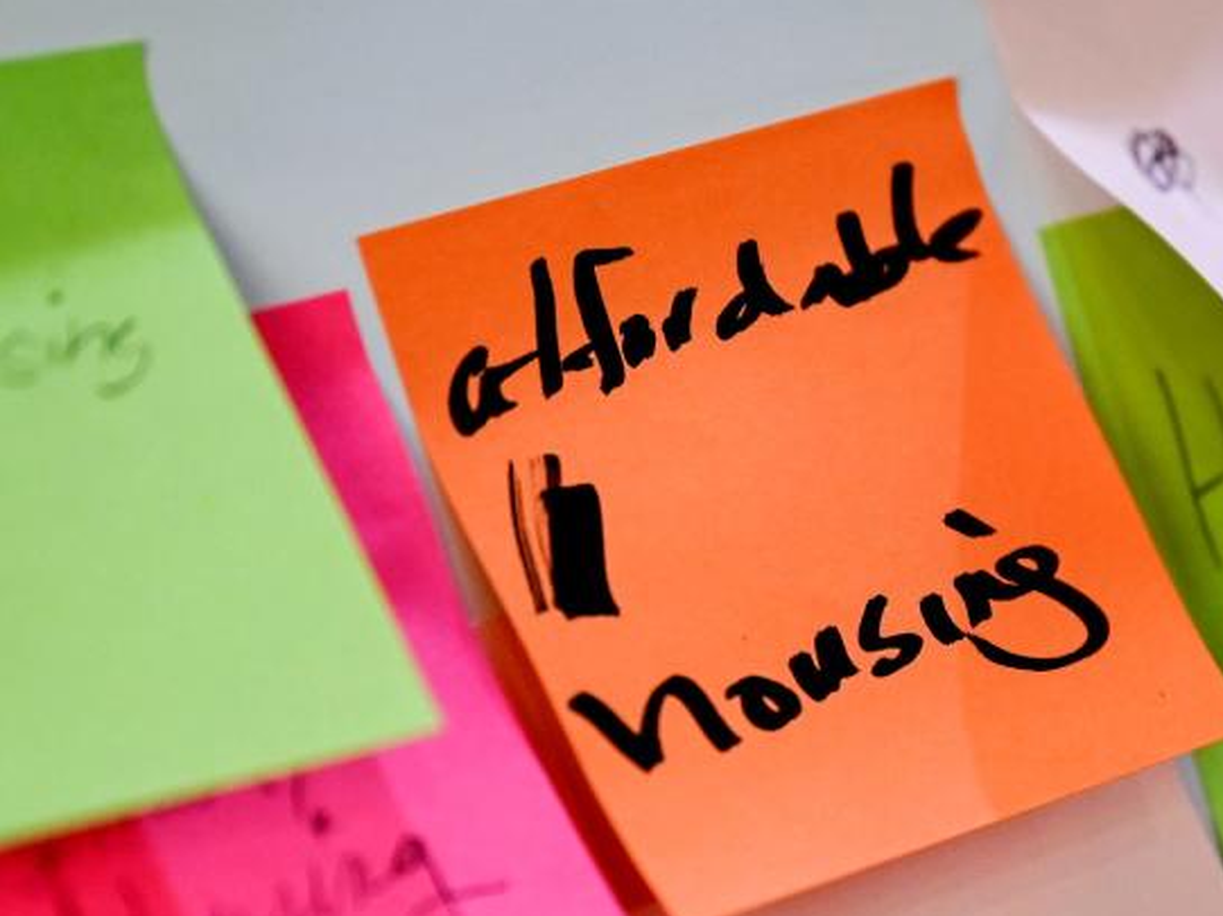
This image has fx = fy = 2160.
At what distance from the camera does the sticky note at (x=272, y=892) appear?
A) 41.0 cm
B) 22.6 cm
B)
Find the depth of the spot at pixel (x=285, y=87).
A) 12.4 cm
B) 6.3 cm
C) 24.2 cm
C)
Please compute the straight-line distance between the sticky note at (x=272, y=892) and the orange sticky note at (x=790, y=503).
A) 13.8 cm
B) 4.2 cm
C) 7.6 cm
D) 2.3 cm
C)
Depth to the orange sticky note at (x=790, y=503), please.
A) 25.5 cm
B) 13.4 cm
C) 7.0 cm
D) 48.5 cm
A)
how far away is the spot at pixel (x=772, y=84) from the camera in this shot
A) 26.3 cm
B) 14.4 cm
A)
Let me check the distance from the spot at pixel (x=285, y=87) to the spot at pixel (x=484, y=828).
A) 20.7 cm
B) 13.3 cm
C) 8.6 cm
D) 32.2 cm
C)
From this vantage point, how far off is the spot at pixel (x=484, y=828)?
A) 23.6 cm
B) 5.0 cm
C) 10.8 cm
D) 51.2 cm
A)
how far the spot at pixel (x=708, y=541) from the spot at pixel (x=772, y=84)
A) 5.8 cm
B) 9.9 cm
A)
